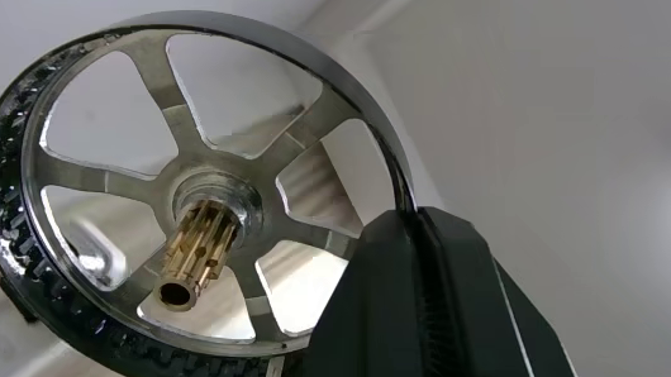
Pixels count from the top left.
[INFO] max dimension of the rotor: 2.5 cm
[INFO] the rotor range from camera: 11.1 cm
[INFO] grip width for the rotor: 1.2 cm
